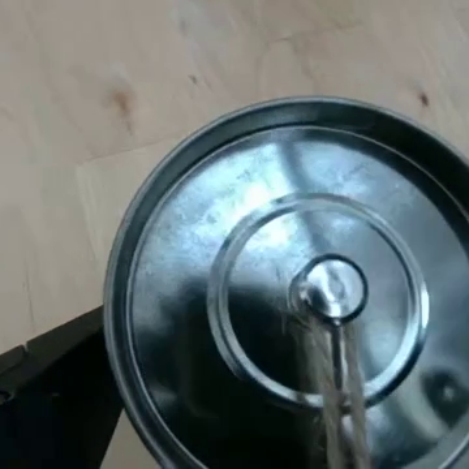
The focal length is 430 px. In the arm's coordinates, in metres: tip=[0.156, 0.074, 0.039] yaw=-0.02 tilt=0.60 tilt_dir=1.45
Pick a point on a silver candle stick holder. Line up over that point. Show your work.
Silver candle stick holder: pixel (322, 287)
Going straight down, the gripper lands at: (295, 308)
Error right in the image ≈ 0.000 m
Error up in the image ≈ 0.003 m
Image right, in the arm's axes = (cos(yaw), sin(yaw)) = (cos(-0.02), sin(-0.02)) = (1.000, -0.020)
Image up, in the arm's axes = (-sin(yaw), cos(yaw)) = (0.020, 1.000)
Move = error right × image right + error up × image up = 0.000 × (1.000, -0.020) + 0.003 × (0.020, 1.000) = (0.000, 0.003) m
Goal = tip + move = (0.156, 0.074) + (0.000, 0.003) = (0.156, 0.077) m
Length of the move = √(0.000² + 0.003²) = 0.003 m
Lined up before the move (within 0.02 m)? 0.003 < 0.02, so yes
